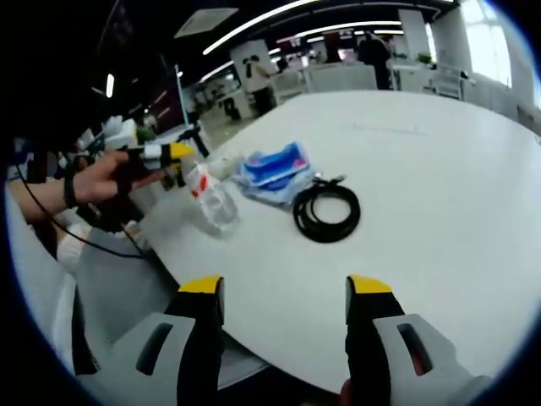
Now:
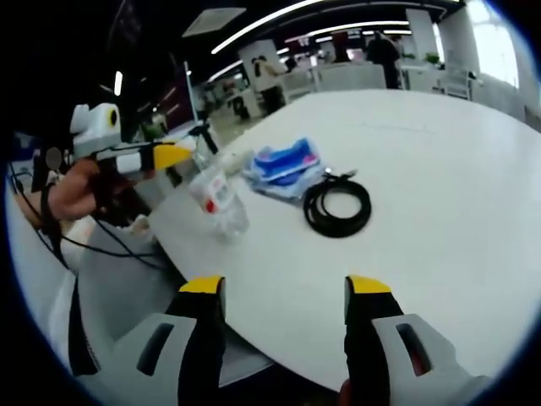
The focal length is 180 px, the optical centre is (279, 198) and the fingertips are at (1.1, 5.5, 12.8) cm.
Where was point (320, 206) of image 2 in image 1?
[310, 212]
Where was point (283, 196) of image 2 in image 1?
[273, 201]
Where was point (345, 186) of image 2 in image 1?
[334, 191]
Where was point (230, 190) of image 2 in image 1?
[223, 194]
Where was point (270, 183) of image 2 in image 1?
[261, 188]
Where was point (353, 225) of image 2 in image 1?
[343, 230]
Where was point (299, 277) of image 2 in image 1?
[291, 282]
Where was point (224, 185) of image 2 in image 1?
[217, 189]
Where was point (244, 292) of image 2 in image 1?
[239, 295]
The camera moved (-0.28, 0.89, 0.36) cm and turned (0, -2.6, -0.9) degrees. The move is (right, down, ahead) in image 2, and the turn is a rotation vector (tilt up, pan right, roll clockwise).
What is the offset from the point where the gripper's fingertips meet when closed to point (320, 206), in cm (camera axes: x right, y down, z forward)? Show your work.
Match in image 1: (310, 212)
Lens distortion: small
Without the rotation = (310, 212) rotated by (0, 2.6, 0.9) degrees = (318, 213)
Shift in y = 213 - 206 = 7 px, too small to triangulate
Estimated depth: about 28.1 cm
Right of the camera: about 6.6 cm
Down from the camera: about 1.3 cm
Offset = (right, down, depth) - fingertips = (6.6, 1.3, 28.1) - (1.1, 5.5, 12.8) = (5.5, -4.2, 15.3) cm
Between the fingers? no
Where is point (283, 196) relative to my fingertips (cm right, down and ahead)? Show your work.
Match in image 1: (273, 201)
Lens distortion: small
Without the rotation = (273, 201) rotated by (0, 2.6, 0.9) degrees = (281, 201)
Shift in y = 201 - 196 = 5 px, too small to triangulate
Estimated depth: about 31.7 cm
Right of the camera = (x - centre x) * depth / focal length = (283 - 279) * 31.7 / 180 = 0.7 cm
Down from the camera = (y - centre y) * depth / focal length = (196 - 198) * 31.7 / 180 = -0.4 cm
Offset = (right, down, depth) - fingertips = (0.7, -0.4, 31.7) - (1.1, 5.5, 12.8) = (-0.4, -5.9, 18.9) cm
Between the fingers? no
